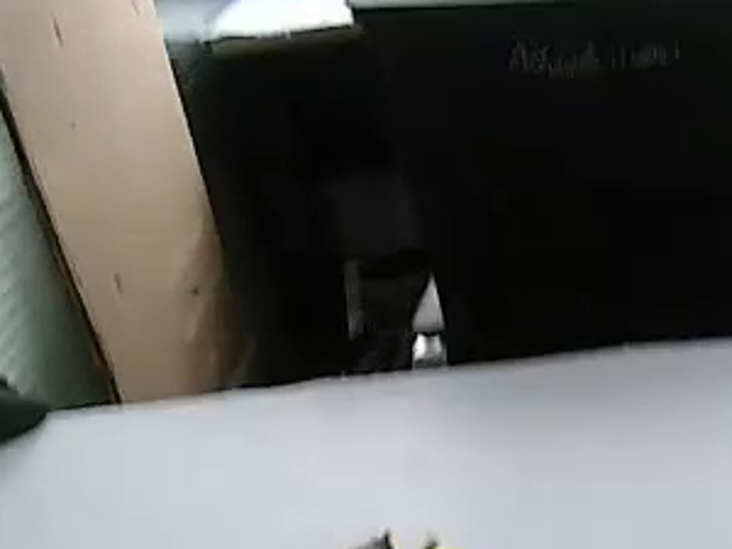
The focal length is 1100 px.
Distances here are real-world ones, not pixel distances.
(1) How far is the spot at [259, 469] to the spot at [518, 464]? Round it.
Solution: 15 cm
(2) From the camera's point of view, is the spot at [3, 433] or the spot at [518, 464] farther away?
Solution: The spot at [3, 433]
(3) Work out how far the spot at [479, 108] is from the spot at [3, 433]. Round it.
Solution: 36 cm
(4) Which is more close to camera, the spot at [98, 528] or the spot at [564, 308]?
Solution: The spot at [98, 528]
(5) Which is closer to where the photo was taken from, the spot at [506, 430] or the spot at [479, 108]?
Solution: The spot at [506, 430]
(6) Find the distance between the spot at [259, 469] and the camera. Round it.
Solution: 62 cm
(7) In three-dimensional space, how far apart are the spot at [506, 430] and the spot at [564, 308]? Round it.
Solution: 20 cm
